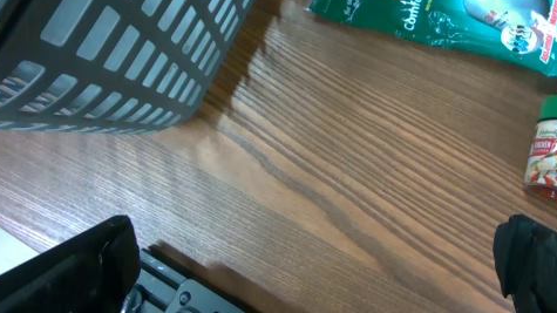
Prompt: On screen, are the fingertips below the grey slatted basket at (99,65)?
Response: Yes.

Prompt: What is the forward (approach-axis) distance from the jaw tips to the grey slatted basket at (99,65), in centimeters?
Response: Close to 10.6 centimeters.

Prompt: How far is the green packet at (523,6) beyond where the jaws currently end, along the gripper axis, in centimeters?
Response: About 30.1 centimeters.

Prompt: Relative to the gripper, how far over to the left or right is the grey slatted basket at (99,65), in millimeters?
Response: 110 millimeters left to line up with the grey slatted basket at (99,65).

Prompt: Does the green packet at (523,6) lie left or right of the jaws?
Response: Looks like right.

